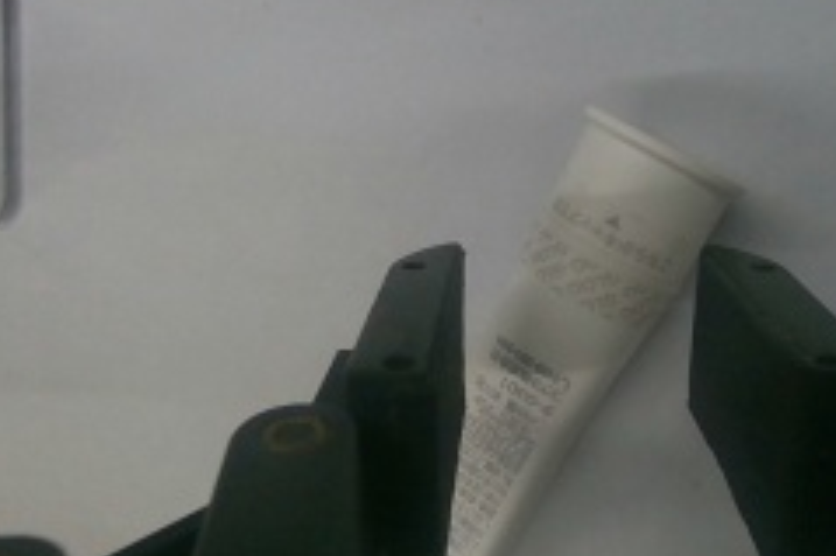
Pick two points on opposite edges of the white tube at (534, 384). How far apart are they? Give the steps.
Physical size ≈ 2.0 cm
Edge pixels: (474, 349), (588, 416)
Apparent size = √((588 − 474)² + (416 − 349)²) = 132 px
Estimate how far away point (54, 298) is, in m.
0.176
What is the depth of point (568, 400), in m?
0.113
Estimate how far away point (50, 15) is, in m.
0.172
